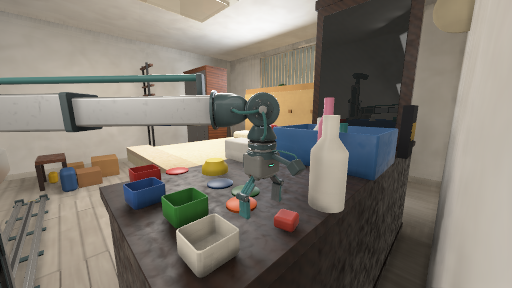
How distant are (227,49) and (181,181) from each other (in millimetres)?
4735

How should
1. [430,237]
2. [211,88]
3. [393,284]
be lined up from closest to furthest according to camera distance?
1. [393,284]
2. [430,237]
3. [211,88]

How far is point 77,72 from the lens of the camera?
3.569 m

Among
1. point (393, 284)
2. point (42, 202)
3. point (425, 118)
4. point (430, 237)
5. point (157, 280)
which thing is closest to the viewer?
point (157, 280)

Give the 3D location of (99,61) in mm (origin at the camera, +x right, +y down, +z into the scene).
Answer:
(-3052, -1609, 3768)

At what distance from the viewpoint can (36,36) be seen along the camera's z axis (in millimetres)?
3175

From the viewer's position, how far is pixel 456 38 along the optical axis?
2.586 meters

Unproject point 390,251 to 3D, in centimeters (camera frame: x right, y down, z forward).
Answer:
(103.7, 82.9, 148.9)

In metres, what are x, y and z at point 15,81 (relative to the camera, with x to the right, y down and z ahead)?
(-0.504, -0.131, 0.405)

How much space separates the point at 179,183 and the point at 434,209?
2.860 metres

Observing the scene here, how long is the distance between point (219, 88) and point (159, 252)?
3.869 meters

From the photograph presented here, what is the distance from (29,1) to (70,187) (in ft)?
8.593

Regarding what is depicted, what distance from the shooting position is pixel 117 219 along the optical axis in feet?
1.609

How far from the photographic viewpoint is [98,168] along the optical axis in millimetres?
3056

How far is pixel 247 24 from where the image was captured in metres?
3.369

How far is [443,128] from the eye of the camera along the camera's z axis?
2.780 m

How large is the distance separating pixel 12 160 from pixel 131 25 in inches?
116.89

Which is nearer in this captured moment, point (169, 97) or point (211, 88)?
point (169, 97)

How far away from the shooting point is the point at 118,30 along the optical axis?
3627 millimetres

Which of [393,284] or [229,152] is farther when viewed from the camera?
[393,284]

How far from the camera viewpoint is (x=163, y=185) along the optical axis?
581mm

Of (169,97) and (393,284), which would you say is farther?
(393,284)

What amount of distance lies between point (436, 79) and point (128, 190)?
3.839 m
